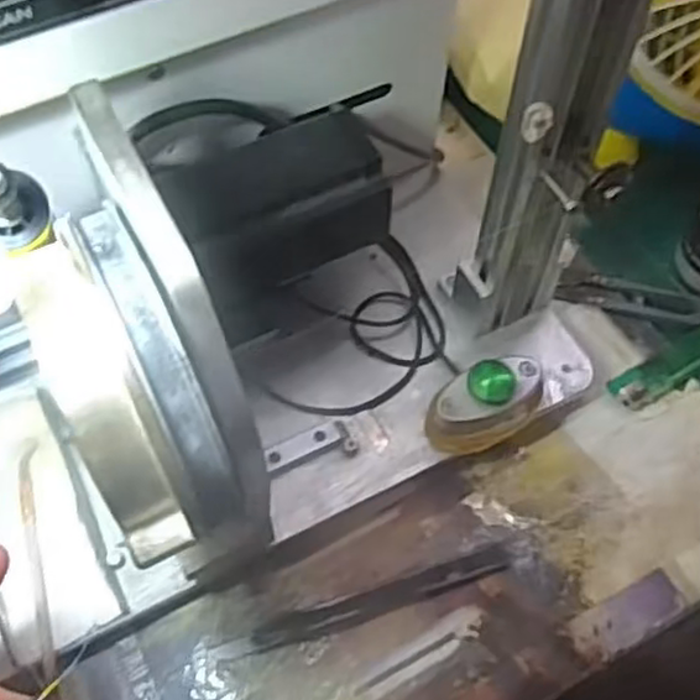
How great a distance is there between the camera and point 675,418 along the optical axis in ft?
1.431

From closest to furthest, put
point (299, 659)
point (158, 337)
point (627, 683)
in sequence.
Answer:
point (158, 337)
point (299, 659)
point (627, 683)

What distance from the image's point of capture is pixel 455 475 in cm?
42.7

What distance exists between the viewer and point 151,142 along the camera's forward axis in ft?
1.312

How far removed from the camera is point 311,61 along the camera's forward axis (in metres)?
0.416

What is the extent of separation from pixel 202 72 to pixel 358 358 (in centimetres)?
16.4

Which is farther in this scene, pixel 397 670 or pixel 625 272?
pixel 625 272

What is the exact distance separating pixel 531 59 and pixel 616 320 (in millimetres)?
213

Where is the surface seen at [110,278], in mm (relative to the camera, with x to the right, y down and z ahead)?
(-72, -21, 246)

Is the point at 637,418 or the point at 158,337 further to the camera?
the point at 637,418

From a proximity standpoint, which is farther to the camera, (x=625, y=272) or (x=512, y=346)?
(x=625, y=272)

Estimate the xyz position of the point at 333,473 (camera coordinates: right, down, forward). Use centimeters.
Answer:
(-0.8, 6.1, 41.1)

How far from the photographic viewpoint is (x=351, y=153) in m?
0.380

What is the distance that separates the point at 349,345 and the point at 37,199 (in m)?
0.206

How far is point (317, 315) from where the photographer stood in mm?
454

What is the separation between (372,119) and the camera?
1.478ft

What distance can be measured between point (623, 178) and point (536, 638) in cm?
21.0

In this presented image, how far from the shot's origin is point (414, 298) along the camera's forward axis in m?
0.457

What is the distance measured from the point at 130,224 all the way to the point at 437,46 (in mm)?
255

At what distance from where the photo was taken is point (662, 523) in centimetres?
40.7

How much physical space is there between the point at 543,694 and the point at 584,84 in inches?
10.27

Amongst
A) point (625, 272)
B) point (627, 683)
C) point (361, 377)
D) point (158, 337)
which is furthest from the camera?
point (627, 683)

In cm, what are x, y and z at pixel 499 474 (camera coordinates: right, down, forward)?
(7.7, 6.4, 43.3)
